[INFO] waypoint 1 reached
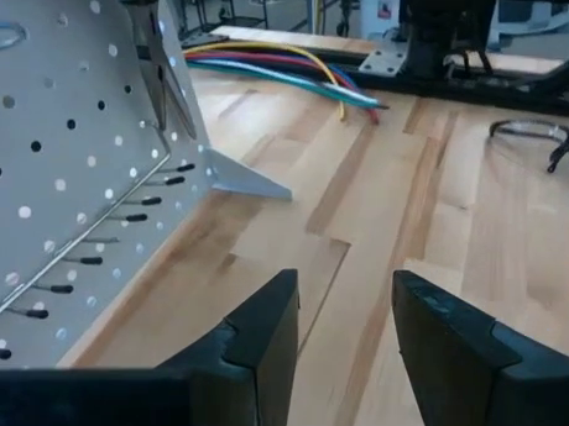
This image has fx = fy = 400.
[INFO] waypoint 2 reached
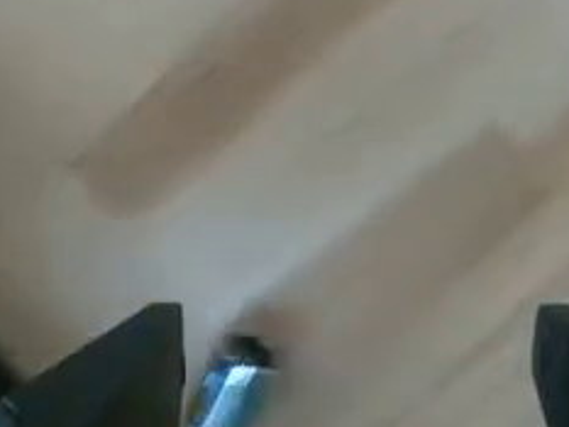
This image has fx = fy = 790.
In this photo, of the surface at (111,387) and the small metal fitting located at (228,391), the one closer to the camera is the surface at (111,387).
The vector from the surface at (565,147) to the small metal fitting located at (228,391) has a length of 8.1 centimetres.
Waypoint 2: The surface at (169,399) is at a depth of 9.5 centimetres.
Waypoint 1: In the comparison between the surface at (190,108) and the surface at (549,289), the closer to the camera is the surface at (549,289).
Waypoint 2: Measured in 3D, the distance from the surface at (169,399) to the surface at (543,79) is 8.1 centimetres.
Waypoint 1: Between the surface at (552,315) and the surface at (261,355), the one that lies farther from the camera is the surface at (552,315).
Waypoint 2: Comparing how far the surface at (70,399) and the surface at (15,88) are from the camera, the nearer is the surface at (70,399).
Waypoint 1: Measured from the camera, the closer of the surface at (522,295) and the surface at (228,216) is the surface at (522,295).
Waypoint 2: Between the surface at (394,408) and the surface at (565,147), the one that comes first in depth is the surface at (565,147).
